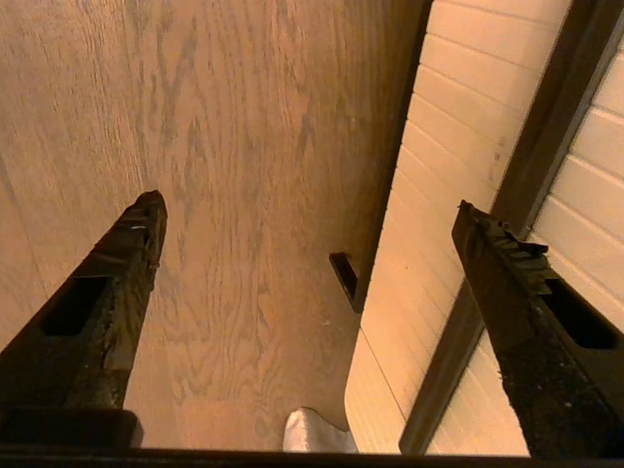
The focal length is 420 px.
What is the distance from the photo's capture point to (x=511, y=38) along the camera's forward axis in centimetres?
23.4

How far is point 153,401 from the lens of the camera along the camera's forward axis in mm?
624

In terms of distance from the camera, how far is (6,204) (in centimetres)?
39.8

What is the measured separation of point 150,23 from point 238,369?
488 millimetres

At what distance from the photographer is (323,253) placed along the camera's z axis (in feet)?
1.829

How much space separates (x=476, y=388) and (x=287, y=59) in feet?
1.073

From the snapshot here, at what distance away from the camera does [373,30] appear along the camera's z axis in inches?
16.47

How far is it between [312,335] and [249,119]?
13.86 inches

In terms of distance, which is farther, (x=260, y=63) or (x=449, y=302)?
(x=260, y=63)

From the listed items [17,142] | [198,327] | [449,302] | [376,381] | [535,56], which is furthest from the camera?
[198,327]

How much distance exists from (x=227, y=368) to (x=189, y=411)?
11.4 cm

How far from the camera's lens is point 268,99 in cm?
42.4

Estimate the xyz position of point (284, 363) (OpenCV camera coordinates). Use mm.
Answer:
(-45, 204, 658)

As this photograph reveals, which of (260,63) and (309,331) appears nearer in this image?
(260,63)

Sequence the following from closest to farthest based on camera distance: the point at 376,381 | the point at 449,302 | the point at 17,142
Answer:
the point at 449,302 → the point at 17,142 → the point at 376,381

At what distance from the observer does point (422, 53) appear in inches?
12.56

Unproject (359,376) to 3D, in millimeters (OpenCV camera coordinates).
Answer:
(54, 165, 489)

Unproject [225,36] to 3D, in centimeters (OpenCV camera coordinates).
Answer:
(-8.0, -18.2, 38.0)

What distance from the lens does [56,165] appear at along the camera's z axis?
394 millimetres

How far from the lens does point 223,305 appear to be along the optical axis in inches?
21.95

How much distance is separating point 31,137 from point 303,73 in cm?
27.1

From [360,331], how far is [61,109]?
0.381m

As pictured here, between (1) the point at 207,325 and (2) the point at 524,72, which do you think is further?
(1) the point at 207,325
